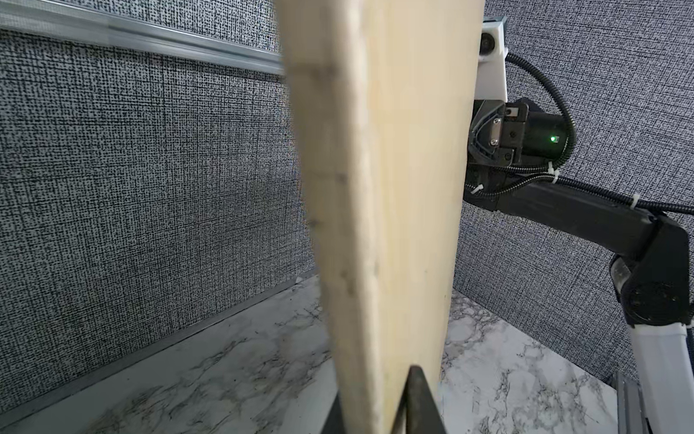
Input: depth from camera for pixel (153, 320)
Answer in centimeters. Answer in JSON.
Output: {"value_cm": 56.9}
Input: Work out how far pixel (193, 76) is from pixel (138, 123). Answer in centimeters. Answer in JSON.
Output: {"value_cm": 9.9}
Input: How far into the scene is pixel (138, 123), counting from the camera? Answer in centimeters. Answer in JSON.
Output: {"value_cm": 44.0}
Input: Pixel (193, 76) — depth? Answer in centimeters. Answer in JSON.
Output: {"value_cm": 46.3}
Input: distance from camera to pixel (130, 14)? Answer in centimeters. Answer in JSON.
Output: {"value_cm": 38.3}
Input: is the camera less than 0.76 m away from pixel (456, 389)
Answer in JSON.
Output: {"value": true}
